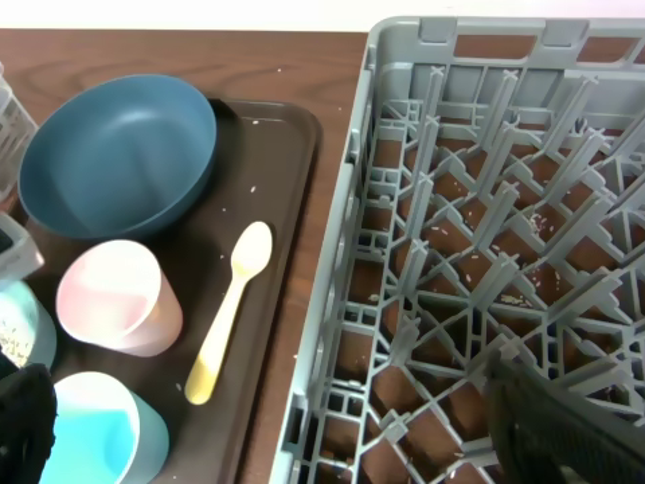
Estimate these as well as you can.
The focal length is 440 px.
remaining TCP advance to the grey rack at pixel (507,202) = 0.22 meters
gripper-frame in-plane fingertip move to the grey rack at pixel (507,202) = 0.17 meters to the right, 0.03 meters down
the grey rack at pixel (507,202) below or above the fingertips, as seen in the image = above
